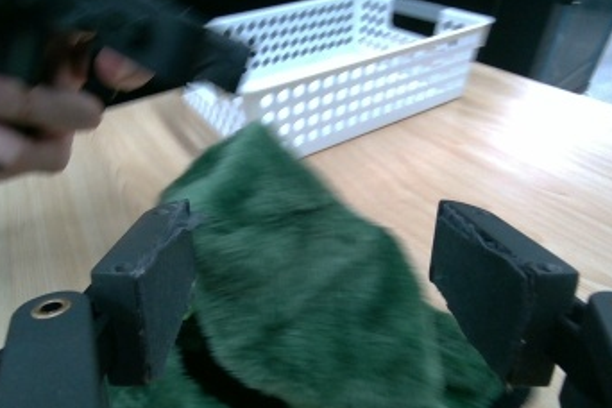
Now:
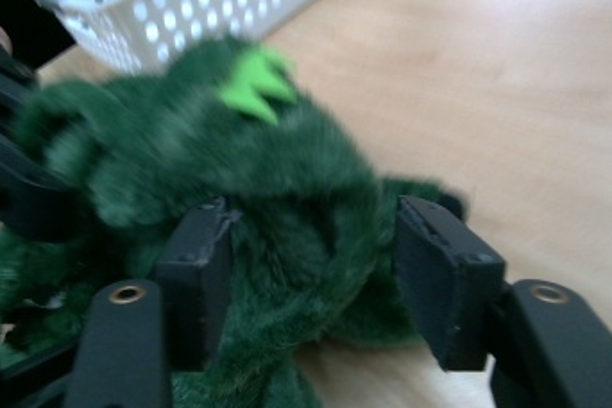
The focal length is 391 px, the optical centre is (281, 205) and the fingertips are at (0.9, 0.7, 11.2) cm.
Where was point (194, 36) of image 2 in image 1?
[295, 128]
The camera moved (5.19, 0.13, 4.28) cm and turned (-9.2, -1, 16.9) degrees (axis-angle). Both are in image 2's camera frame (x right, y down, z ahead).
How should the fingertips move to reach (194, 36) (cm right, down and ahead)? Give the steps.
Same point in image 1: (295, 128)
Lens distortion: small
Corrected for the turn = (295, 128) rotated by (9.2, 1, -16.9) degrees = (269, 59)
Disparity in x = 269 − 194 = 75 px
Pixels from centre = 269 − 281 = -12 px
Depth = (focal length × move right − pixels from centre × move ahead) / disparity = (391 × 5.19 − (-12) × 4.28) / 75 = (2029.29 − (-51.36)) / 75 = 2080.65 / 75 = 27.7 cm
Right of the camera ≈ -6.3 cm
Down from the camera ≈ -12.1 cm
Offset = (right, down, depth) − fingertips = (-6.3, -12.1, 27.7) − (0.9, 0.7, 11.2) = (-7.2, -12.8, 16.5) cm
Would closing now pinch that exact spot? no
